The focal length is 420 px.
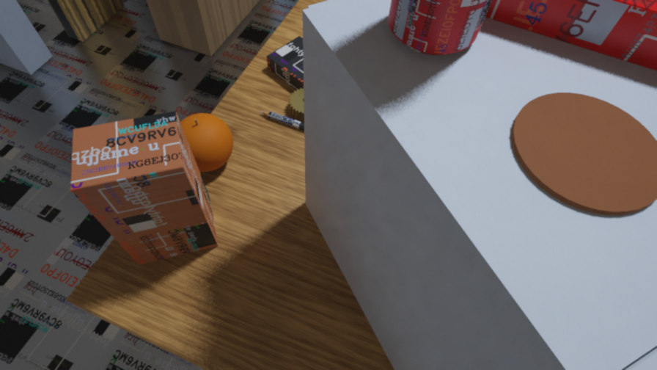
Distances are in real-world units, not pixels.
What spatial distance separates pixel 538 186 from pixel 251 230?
0.377 metres

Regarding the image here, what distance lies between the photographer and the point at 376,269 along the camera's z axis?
38.3cm

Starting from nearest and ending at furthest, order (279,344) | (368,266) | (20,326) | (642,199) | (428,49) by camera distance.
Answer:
(642,199)
(428,49)
(368,266)
(279,344)
(20,326)

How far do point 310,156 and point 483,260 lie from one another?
26.5 centimetres

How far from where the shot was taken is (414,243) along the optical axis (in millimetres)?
284

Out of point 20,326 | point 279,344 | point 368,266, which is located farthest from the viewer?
point 20,326

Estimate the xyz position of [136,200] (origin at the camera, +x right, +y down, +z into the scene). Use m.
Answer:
(-0.184, 0.015, 0.400)

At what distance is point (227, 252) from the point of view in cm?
52.1

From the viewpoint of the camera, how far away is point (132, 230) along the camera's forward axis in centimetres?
44.1

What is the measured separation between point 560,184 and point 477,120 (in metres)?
0.062

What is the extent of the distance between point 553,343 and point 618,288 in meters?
0.048

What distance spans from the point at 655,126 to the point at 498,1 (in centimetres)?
13.4

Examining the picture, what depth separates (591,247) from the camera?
21.8 cm

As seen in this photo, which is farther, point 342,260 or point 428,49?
point 342,260

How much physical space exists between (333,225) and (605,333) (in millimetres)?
299

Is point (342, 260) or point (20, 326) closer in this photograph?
point (342, 260)

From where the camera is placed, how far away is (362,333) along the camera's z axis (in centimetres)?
47.4

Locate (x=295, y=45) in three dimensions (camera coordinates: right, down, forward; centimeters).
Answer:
(-5.5, -23.0, 69.0)

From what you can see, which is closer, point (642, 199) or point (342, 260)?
point (642, 199)

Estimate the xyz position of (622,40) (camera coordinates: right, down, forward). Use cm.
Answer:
(20.3, -10.0, 28.8)

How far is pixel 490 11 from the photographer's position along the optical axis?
313 millimetres

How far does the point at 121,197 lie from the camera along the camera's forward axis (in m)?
0.389

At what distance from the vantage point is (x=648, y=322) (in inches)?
7.79
